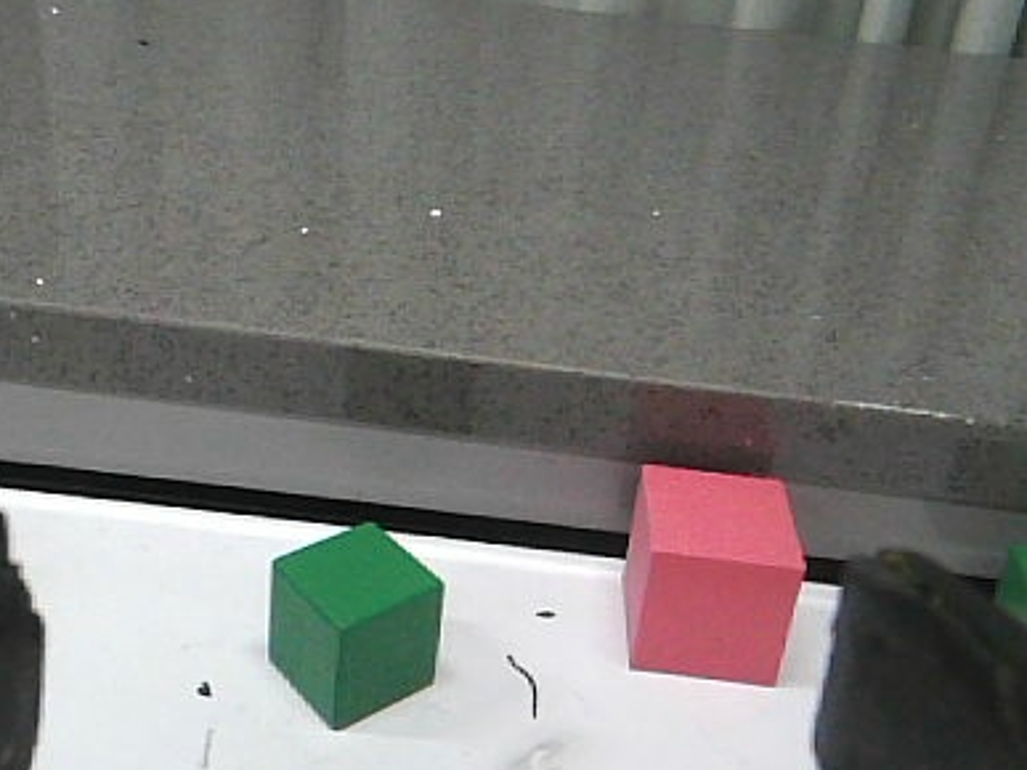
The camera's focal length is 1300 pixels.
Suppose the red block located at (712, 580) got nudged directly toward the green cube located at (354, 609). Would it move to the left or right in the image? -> left
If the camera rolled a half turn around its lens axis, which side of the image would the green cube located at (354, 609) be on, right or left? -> right
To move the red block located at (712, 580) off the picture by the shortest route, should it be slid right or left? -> right
